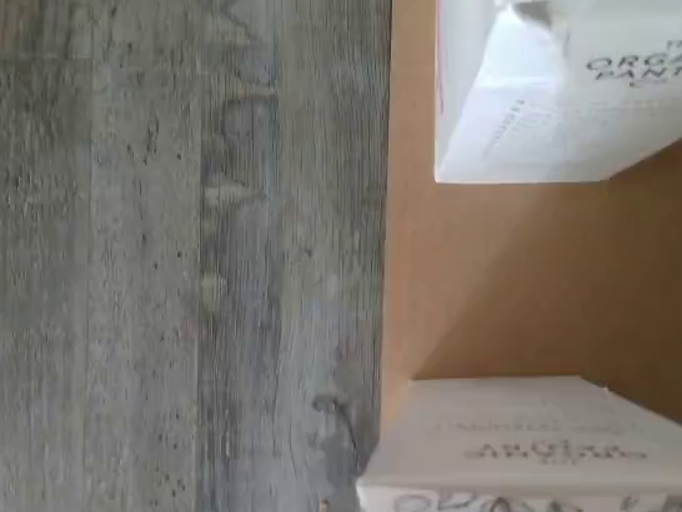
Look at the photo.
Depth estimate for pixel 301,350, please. Depth: 36.9 centimetres.
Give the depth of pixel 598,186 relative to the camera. The depth is 29.2 centimetres.
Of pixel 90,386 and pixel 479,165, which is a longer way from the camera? Pixel 90,386 is the farther one.
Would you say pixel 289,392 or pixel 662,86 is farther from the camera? That's pixel 289,392.
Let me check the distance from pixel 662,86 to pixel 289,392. Estimated: 26.0 centimetres.
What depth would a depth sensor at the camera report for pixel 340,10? I'd say 37.7 centimetres.
